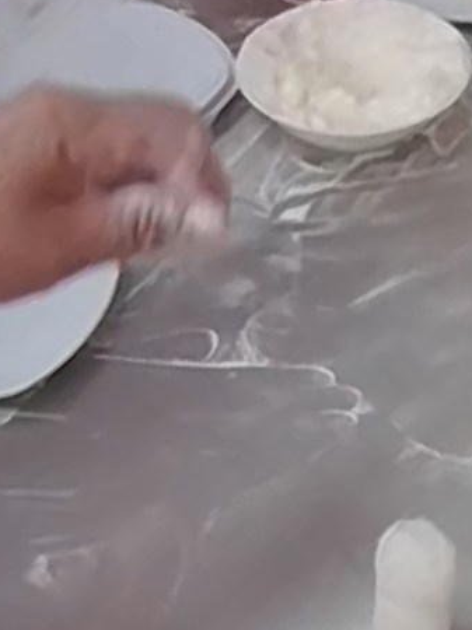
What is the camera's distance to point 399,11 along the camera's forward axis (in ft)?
2.581

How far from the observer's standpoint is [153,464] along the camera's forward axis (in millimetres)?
588

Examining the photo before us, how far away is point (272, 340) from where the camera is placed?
651 millimetres

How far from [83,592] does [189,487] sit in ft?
0.278

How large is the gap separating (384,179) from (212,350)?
0.664ft

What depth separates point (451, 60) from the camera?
745 mm

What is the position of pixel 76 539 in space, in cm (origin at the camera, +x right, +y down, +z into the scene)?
(-9.1, 12.8, 56.1)

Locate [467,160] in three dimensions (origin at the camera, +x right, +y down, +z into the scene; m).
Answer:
(0.175, -0.116, 0.754)

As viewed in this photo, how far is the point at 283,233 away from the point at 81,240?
16.42 inches

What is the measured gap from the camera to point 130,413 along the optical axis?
61.7 cm

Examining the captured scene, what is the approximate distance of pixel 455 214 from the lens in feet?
2.349

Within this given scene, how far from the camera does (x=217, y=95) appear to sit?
30.72 inches

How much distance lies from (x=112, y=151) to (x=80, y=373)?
34.4 centimetres

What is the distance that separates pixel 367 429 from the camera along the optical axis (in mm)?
595

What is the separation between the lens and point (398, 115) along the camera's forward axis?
708 mm

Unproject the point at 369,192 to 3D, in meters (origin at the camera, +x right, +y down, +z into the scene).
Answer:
(0.098, -0.089, 0.736)
